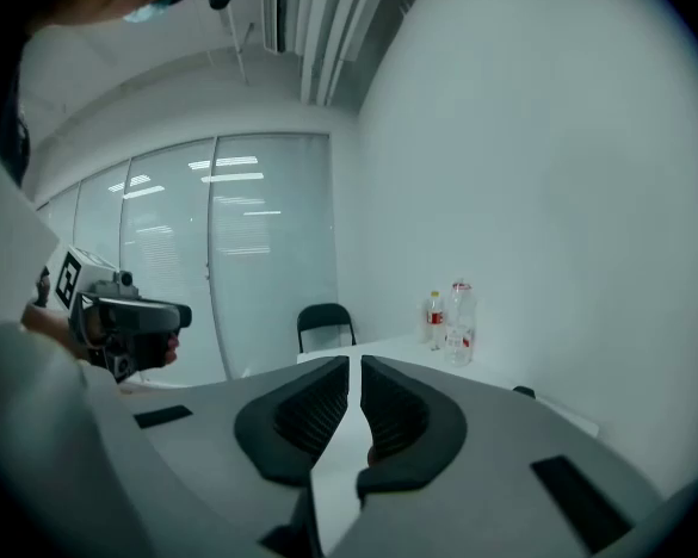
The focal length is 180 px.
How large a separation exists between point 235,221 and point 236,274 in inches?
18.23

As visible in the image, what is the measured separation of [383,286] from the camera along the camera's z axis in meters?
1.228

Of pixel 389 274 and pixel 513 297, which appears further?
pixel 389 274

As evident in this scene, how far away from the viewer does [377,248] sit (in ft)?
4.214

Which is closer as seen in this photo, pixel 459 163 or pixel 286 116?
pixel 459 163

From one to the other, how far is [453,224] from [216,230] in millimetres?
1739

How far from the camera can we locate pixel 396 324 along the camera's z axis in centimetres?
106.9

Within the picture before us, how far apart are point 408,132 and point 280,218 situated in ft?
3.853

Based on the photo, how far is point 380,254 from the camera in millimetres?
1253

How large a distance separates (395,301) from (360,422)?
0.771 metres

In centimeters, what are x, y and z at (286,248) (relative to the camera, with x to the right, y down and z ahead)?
(-53.5, -25.7, 149.7)

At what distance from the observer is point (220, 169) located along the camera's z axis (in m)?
1.292

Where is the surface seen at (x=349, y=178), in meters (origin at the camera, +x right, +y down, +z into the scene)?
(-0.008, -0.937, 1.532)

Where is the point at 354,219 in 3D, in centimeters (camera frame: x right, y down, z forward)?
(5.1, -53.6, 157.8)

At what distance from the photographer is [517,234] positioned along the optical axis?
366mm

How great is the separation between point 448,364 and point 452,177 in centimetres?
70.5

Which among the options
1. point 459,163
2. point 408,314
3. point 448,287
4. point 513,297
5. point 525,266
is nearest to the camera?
point 525,266

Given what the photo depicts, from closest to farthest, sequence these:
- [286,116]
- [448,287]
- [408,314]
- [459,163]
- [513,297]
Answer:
[513,297], [459,163], [448,287], [408,314], [286,116]

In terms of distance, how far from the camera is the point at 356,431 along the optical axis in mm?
364

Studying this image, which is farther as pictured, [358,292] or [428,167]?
[358,292]

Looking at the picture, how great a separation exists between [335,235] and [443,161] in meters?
1.101

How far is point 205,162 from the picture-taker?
1247 mm

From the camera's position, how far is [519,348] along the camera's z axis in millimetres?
377
